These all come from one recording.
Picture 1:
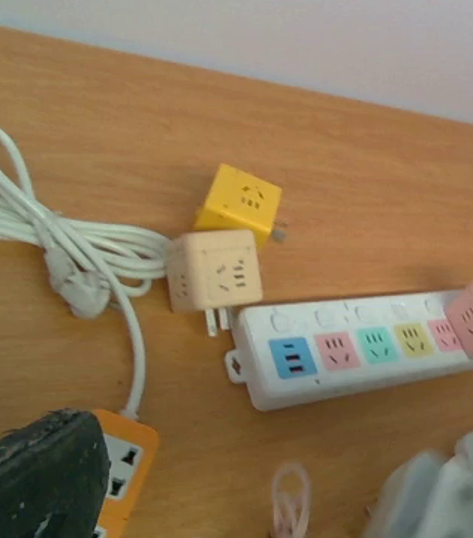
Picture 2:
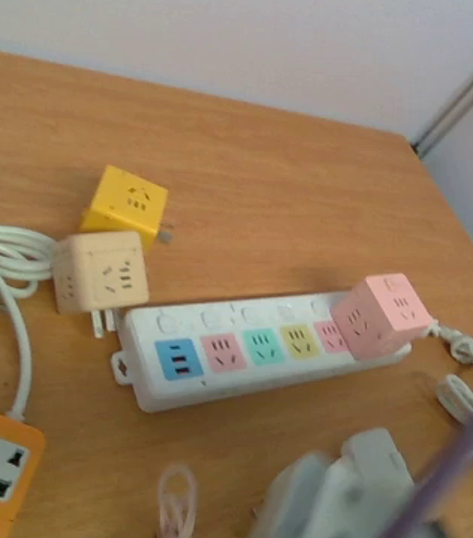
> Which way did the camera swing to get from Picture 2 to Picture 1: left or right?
Left.
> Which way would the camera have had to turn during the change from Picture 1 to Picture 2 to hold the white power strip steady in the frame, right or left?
Left.
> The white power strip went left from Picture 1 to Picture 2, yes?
Yes.
